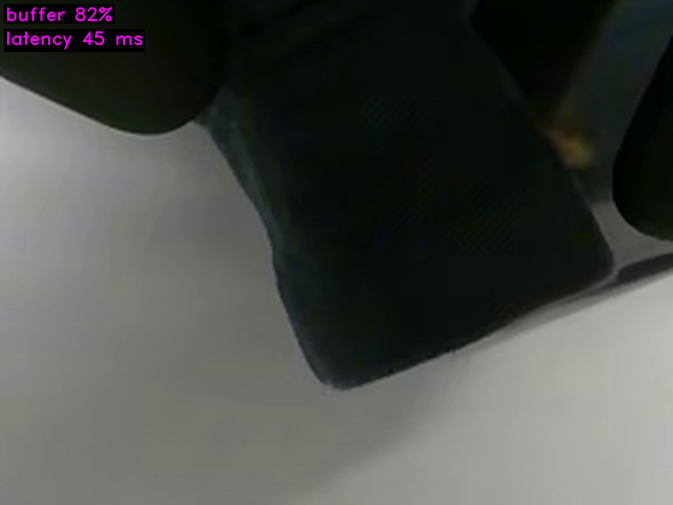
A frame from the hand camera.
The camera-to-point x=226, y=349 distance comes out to 20.5cm.
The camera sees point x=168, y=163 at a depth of 21.3cm.
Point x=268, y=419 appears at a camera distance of 20.4cm.
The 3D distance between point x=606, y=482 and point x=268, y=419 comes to 7.6cm.
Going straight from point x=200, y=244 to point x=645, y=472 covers 10.9cm.
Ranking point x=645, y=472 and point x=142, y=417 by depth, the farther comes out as point x=645, y=472.
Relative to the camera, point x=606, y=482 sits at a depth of 22.4cm.
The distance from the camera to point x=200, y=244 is 21.0cm.
